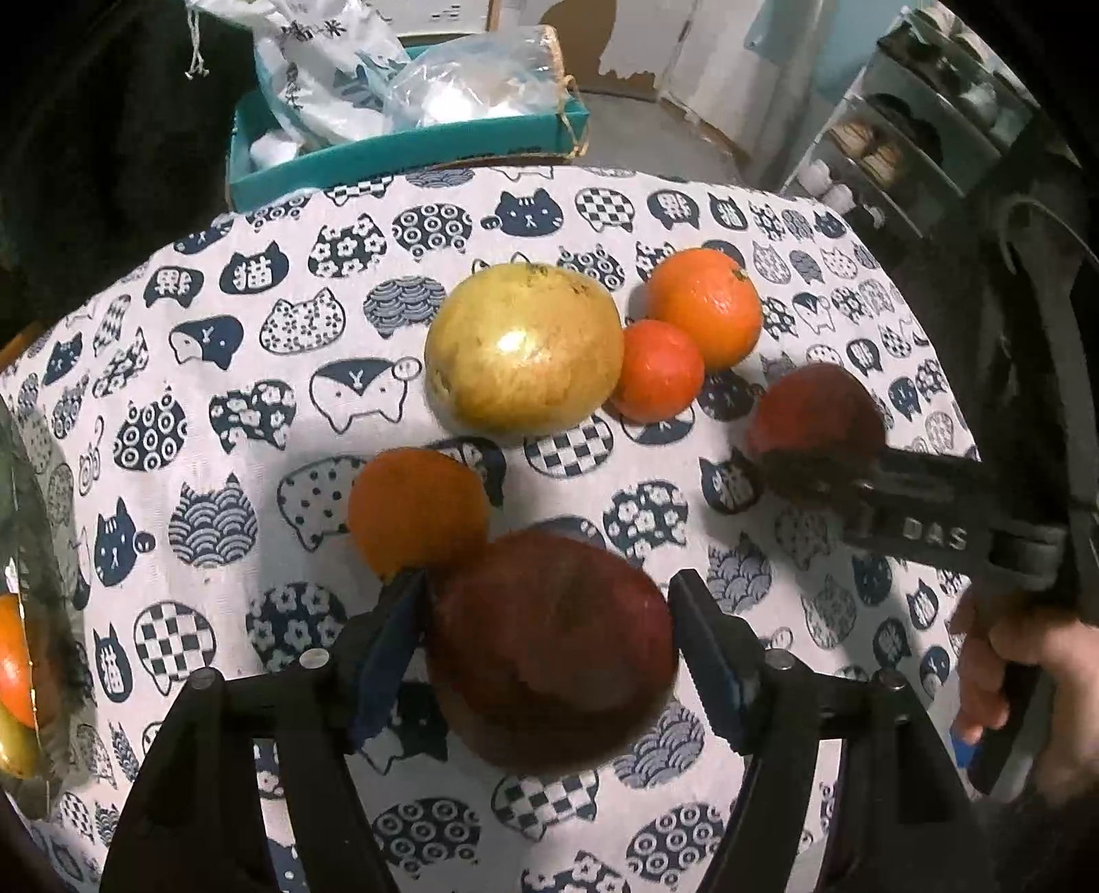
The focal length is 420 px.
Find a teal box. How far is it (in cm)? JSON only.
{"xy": [532, 134], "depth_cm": 31.3}
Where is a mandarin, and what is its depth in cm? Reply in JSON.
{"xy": [700, 290], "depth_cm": 16.9}
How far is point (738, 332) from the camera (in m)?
0.175
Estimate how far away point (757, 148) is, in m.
0.935
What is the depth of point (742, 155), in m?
1.102
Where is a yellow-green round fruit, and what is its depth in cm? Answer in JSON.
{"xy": [524, 345], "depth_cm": 12.3}
